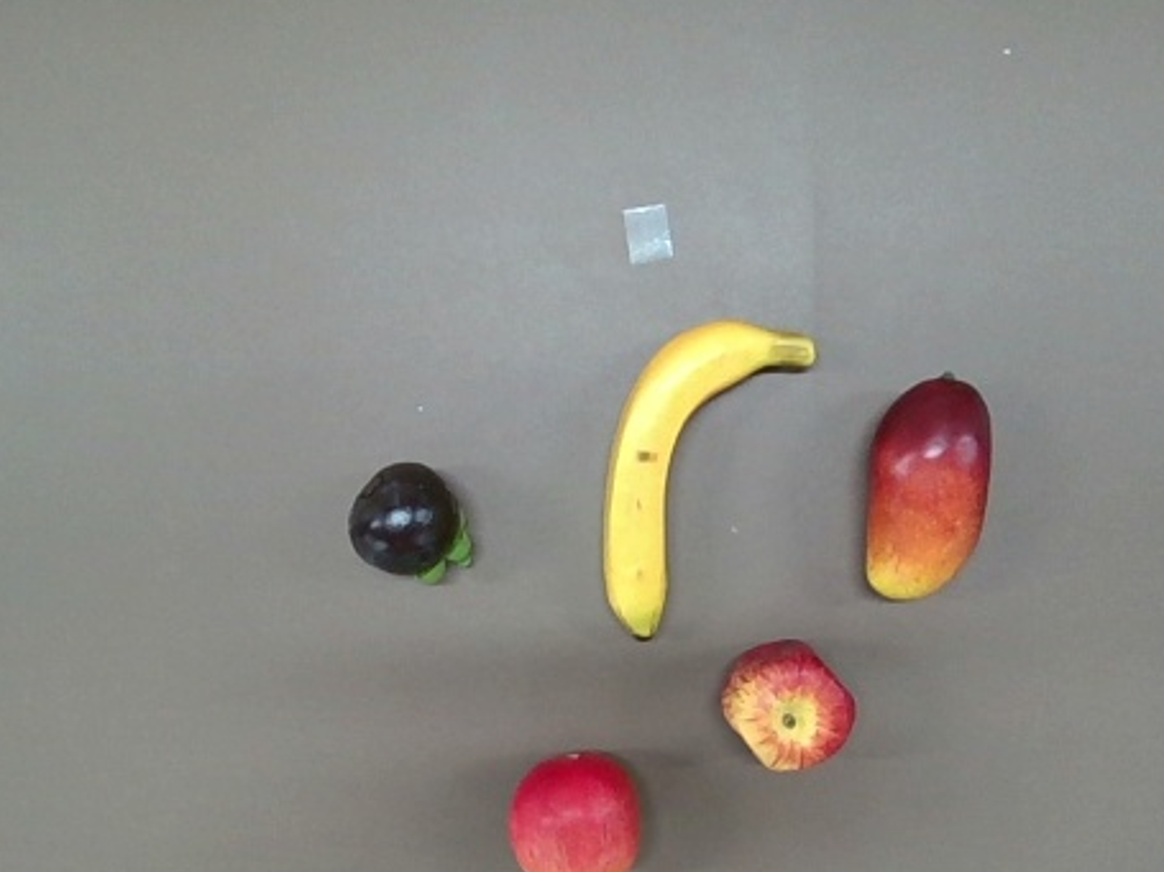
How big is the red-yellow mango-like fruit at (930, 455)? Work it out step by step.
Physical size ≈ 11.5 cm
Endpoints: (923, 595), (935, 378)
Apparent size = √((935 - 923)² + (595 - 378)²) = 217 px
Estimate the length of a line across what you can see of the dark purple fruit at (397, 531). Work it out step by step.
Physical size ≈ 5.9 cm
Endpoints: (359, 552), (456, 500)
Apparent size = √((456 - 359)² + (552 - 500)²) = 110 px
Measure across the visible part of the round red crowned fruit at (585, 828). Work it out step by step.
Physical size ≈ 7.3 cm
Endpoints: (510, 828), (640, 828)
Apparent size = 640 - 510 = 130 px
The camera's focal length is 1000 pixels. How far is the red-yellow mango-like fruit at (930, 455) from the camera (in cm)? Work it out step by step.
Depth = focal length × physical size / apparent size = 1000 × 11.5 / 217 = 53.0 cm
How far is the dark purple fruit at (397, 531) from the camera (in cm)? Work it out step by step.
Depth = focal length × physical size / apparent size = 1000 × 5.9 / 110 = 53.6 cm
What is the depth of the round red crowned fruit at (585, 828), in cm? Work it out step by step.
Depth = focal length × physical size / apparent size = 1000 × 7.3 / 130 = 56.2 cm
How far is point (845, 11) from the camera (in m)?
0.529
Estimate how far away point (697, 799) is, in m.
0.603
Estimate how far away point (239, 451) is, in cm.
58.2
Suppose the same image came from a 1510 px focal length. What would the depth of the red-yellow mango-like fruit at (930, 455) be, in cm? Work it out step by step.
Depth = focal length × physical size / apparent size = 1510 × 11.5 / 217 = 80.0 cm
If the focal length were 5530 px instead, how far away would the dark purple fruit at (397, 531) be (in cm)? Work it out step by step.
Depth = focal length × physical size / apparent size = 5530 × 5.9 / 110 = 296.6 cm
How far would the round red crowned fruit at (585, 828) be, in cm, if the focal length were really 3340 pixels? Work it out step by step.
Depth = focal length × physical size / apparent size = 3340 × 7.3 / 130 = 187.6 cm
